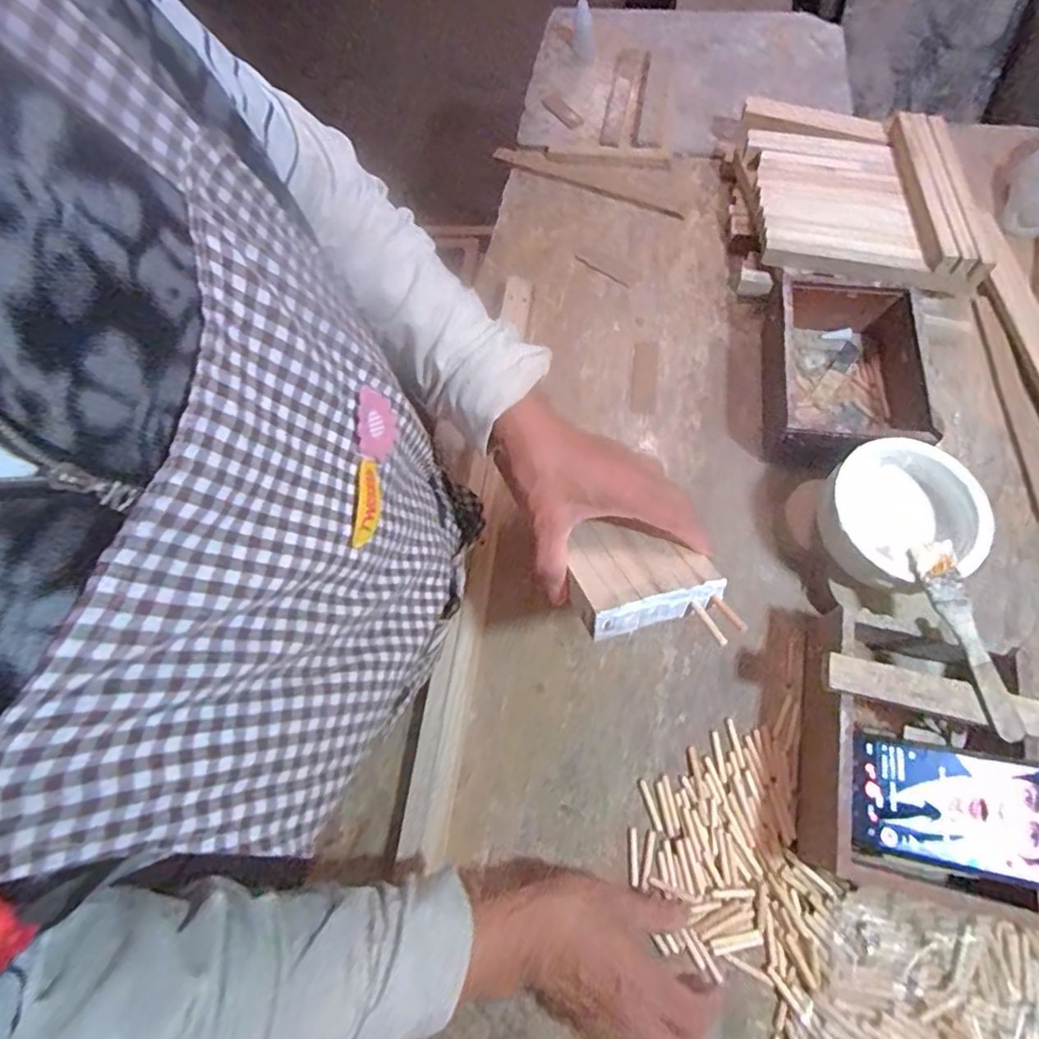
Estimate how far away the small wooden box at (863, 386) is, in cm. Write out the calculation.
Edges: (825, 280), (825, 473)
Physical span parallel to the image plane ≈ 20.3 cm
Span in pixels = 473 - 280 = 193 px
Focal length ≈ 590 px
Distance = focal length * physical span / span in pixels = 590 * 20.3 / 193 = 62.1 cm
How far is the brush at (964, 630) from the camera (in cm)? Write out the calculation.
Edges: (926, 543), (1012, 745)
Physical span parallel to the image plane ≈ 16.3 cm
Span in pixels = sqrt((1012 - 926)^2 + (745 - 543)^2) = 220 px
Distance = focal length * physical span / span in pixels = 590 * 16.3 / 220 = 43.7 cm
